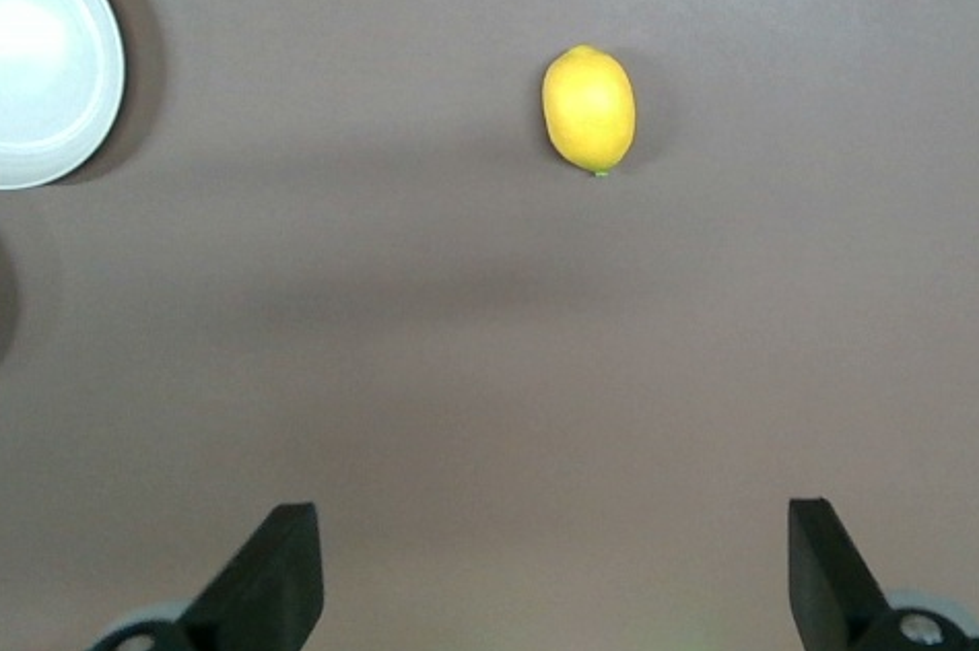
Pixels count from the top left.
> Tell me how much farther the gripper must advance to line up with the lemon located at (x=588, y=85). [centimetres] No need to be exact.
38
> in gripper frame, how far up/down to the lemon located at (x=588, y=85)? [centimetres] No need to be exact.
up 11
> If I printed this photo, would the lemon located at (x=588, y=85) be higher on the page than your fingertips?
yes
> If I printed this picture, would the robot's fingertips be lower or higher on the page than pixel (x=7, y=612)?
higher
